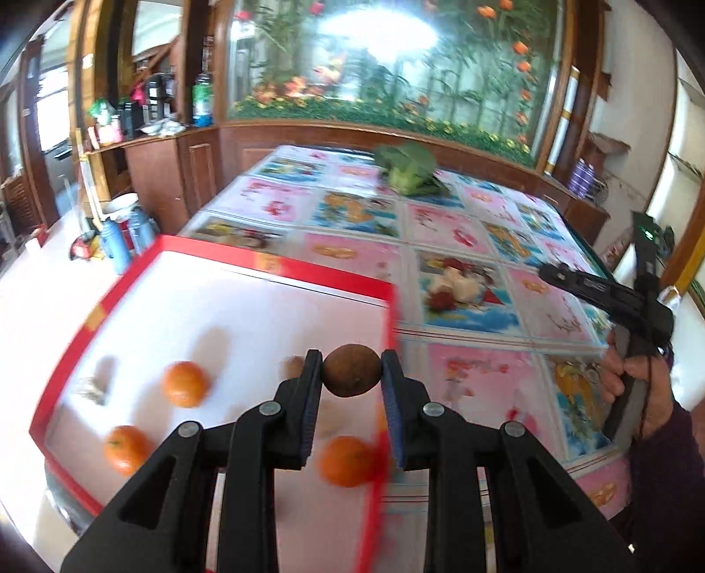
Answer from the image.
1. Kindly provide the distance between the red-rimmed tray at <282, 263> and the green vegetable at <407, 169>.
31.0cm
2. How far away does the brown fruit at <351, 371> sit from the point where this was shot?
10.3cm
3. What distance is pixel <447, 224> from the camera at?
40.2cm
4. Give the depth of the red-rimmed tray at <282, 263> relative to the camera.
24.2cm
5. how far away is the green vegetable at <407, 169> from the camera in this shot
43.1cm
6. what depth is pixel <429, 271> at
30.4cm
7. Estimate how far from the lens pixel <487, 190> is.
54.7cm
8. How far away from the viewer does pixel <394, 99> sit?
105.2cm
